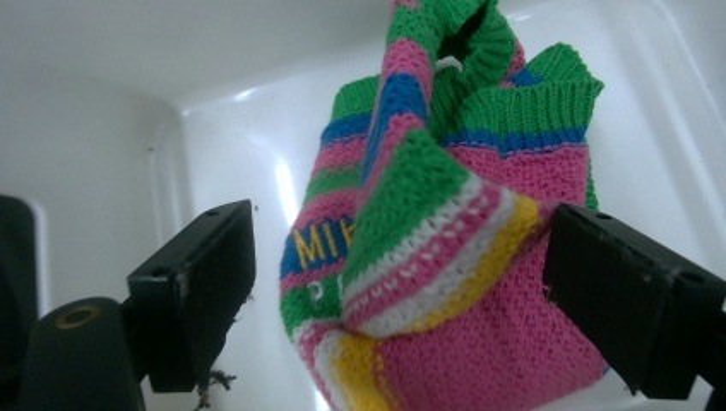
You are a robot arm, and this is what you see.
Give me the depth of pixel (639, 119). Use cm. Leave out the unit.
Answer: 15.8
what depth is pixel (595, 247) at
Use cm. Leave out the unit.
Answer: 7.7
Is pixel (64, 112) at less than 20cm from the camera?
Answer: Yes.
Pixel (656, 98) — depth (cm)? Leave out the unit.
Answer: 15.9
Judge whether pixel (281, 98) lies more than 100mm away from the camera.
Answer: Yes.
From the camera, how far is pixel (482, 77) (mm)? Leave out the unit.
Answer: 132
